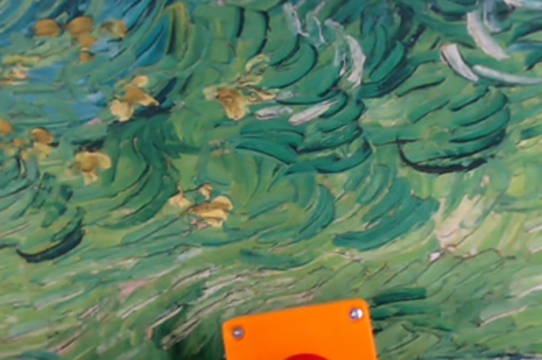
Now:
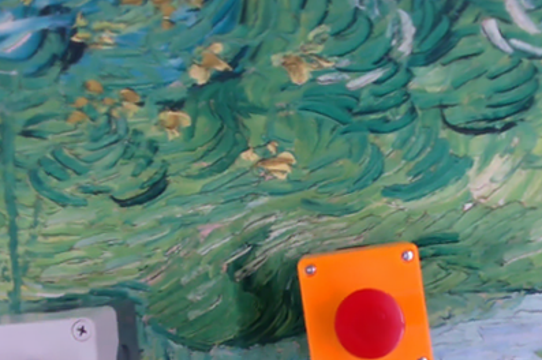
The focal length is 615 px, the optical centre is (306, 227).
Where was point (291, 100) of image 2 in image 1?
[226, 137]
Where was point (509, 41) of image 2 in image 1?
[474, 68]
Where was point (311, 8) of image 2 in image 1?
[248, 36]
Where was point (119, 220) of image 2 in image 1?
[26, 278]
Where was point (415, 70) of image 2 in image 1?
[367, 102]
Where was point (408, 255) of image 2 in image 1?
[357, 313]
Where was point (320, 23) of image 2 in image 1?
[258, 52]
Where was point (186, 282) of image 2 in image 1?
[103, 352]
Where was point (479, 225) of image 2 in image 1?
[449, 278]
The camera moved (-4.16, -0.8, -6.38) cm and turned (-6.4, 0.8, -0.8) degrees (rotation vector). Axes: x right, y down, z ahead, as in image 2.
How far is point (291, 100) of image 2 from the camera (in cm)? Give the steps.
Match in image 1: (226, 137)
Lens distortion: small
With the camera's turn undone = (226, 137) rotated by (6.4, -0.8, 0.8) degrees = (217, 64)
Disparity in x = 217 − 291 = -74 px
Pixels from centre = 217 − 306 = -89 px
Depth = (focal length × move right − pixels from centre × move ahead) ÷ disparity = (615 × (-4.16) − (-89) × (-6.38)) ÷ (-74) = (-2558.4 − 567.82) ÷ (-74) = -3126.22 ÷ (-74) = 42.2 cm
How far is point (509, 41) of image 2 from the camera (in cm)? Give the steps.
Match in image 1: (474, 68)
Lens distortion: small
With the camera's turn undone = (474, 68) rotated by (6.4, -0.8, 0.8) degrees = (473, -5)
Disparity in y = -5 − 41 = -46 px
Pixels from centre = -5 − 227 = -232 px
Depth = (focal length × move down − pixels from centre × move ahead) ÷ disparity = (615 × (-0.8) − (-232) × (-6.38)) ÷ (-46) = (-492 − 1480.16) ÷ (-46) = -1972.16 ÷ (-46) = 42.9 cm
